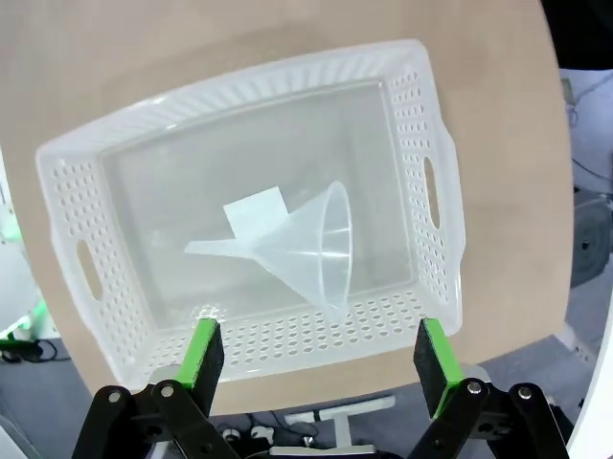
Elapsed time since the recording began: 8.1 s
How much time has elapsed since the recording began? The elapsed time since the recording began is 8.1 seconds.
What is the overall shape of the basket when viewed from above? The basket is roughly rectangular with rounded corners.
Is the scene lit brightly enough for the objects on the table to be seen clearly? Yes, the scene is brightly lit and the objects on the table are clearly visible.
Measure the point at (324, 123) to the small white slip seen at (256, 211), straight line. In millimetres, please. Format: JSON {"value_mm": 95}
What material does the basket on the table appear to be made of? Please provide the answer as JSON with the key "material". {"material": "plastic"}
